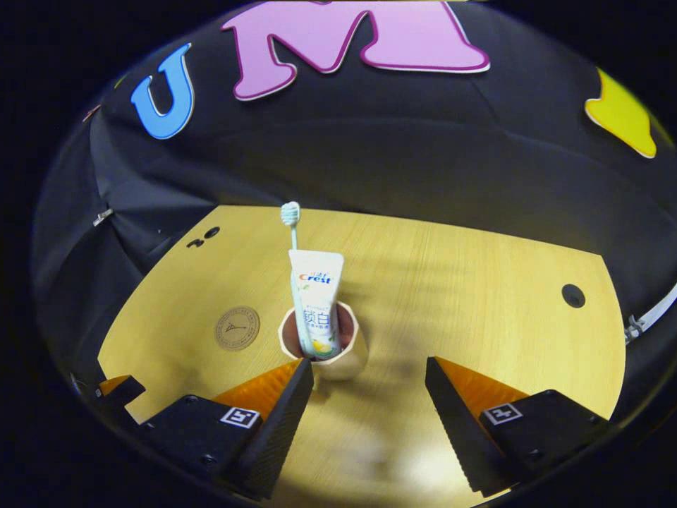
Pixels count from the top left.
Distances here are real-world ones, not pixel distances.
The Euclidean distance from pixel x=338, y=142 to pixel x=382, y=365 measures 37.6 cm.
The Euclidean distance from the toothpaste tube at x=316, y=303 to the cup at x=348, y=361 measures 7.2 cm.
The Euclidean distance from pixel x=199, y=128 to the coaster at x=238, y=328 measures 47.9 cm.
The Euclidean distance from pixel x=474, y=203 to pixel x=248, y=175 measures 50.2 cm.
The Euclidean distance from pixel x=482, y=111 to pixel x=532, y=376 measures 39.7 cm.
